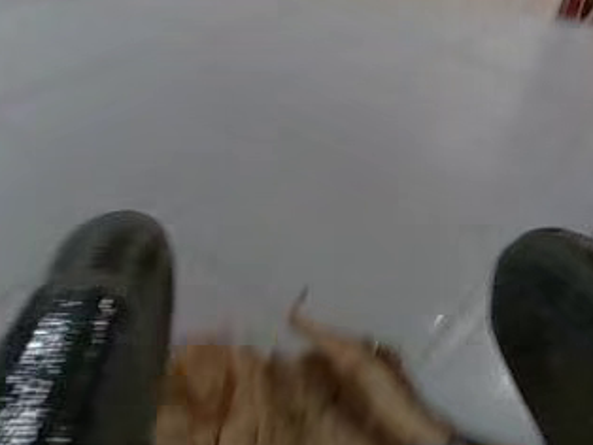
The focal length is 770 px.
I'm trying to tell which is farther from the camera, the surface at column 446, row 357 or the surface at column 552, row 315.
the surface at column 446, row 357
Looking from the camera, how much further away is the surface at column 246, row 195 than the surface at column 197, row 385?
roughly 12.0 cm
Let me know the depth of the surface at column 235, row 406.
roughly 19.0 cm
Calculate the distance from the surface at column 552, row 315 to the surface at column 563, row 176.
roughly 32.3 cm
Tell which is farther away: the surface at column 174, row 164 or the surface at column 563, row 176.
the surface at column 563, row 176
What's the as-the-crow-flies distance from the surface at column 246, row 195 to the surface at column 446, row 357?
roughly 11.2 cm
